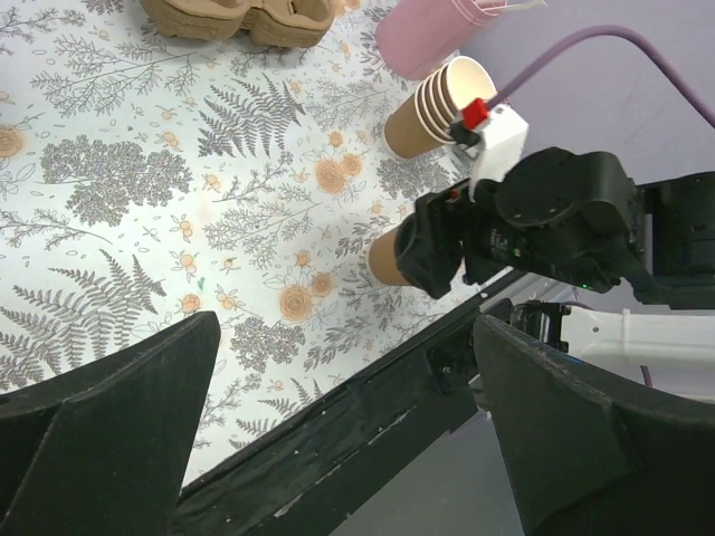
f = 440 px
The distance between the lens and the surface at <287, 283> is 50 centimeters.
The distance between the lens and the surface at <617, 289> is 76 centimeters.
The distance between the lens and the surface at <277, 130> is 53 centimeters.
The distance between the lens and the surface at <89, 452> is 8 centimeters.
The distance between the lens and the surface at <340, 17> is 62 centimeters.
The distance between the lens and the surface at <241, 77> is 52 centimeters.
